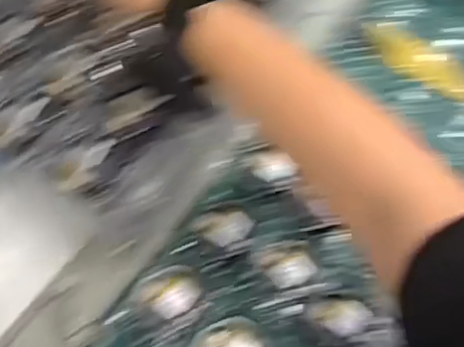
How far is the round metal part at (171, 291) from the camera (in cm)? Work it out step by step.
Endpoints: (131, 295), (203, 295)
Real size: about 5.3 cm
Apparent size = 203 - 131 = 72 px
Focal length: about 650 px
Depth = focal length * real size / apparent size = 650 * 5.3 / 72 = 47.8 cm
